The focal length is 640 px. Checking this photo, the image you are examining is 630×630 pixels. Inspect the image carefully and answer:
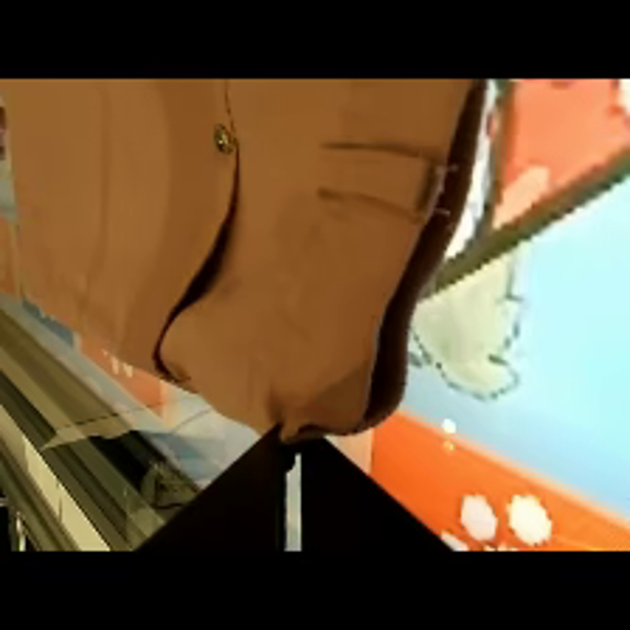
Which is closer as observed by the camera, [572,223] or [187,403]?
[572,223]

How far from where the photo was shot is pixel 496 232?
0.172 meters

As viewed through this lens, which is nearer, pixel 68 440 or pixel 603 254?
pixel 603 254

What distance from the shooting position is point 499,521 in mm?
191

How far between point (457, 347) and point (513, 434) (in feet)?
0.097

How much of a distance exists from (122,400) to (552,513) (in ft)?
1.015

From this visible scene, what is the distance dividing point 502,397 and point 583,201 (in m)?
0.058

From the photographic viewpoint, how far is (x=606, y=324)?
152 millimetres

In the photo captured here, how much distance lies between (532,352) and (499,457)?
1.35 inches

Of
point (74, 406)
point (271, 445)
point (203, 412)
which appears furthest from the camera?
point (74, 406)

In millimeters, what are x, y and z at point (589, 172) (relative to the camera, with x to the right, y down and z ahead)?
(73, -41, 149)

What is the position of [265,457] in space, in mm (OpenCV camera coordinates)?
(-2, 23, 140)

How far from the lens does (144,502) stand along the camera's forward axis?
0.421 meters

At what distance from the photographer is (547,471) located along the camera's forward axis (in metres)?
0.174

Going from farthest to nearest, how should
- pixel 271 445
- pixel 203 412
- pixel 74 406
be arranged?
pixel 74 406 → pixel 203 412 → pixel 271 445

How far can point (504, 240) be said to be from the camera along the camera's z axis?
17.0 cm

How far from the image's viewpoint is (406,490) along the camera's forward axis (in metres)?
0.220

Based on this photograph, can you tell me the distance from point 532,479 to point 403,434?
4.8 cm

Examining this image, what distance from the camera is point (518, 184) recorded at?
0.164 meters

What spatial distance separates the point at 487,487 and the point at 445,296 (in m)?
0.058

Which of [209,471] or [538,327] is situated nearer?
[538,327]

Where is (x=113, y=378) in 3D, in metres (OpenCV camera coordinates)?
(-0.108, 0.019, 0.435)

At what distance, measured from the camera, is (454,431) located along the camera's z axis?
19.9 centimetres
